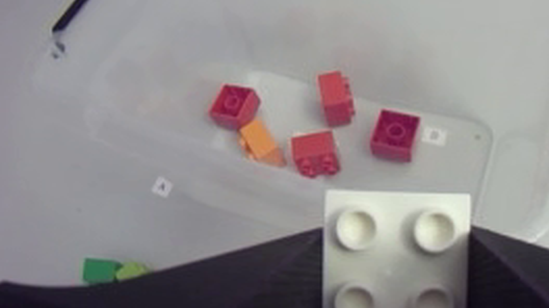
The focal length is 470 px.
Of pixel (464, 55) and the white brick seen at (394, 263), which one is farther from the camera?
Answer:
pixel (464, 55)
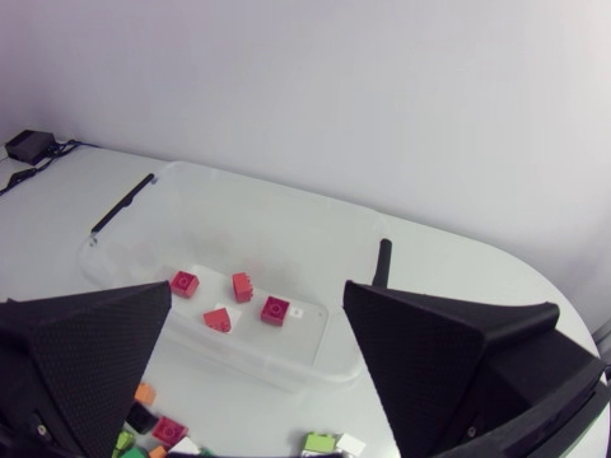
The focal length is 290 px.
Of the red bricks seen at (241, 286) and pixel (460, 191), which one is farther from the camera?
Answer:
pixel (460, 191)
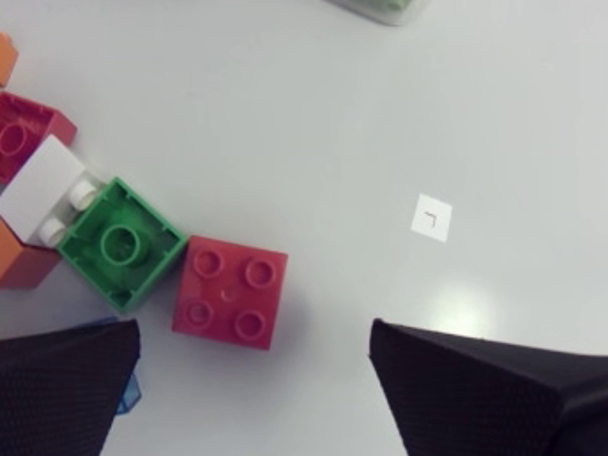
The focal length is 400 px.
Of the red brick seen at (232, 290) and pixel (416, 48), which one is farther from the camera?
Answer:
pixel (416, 48)
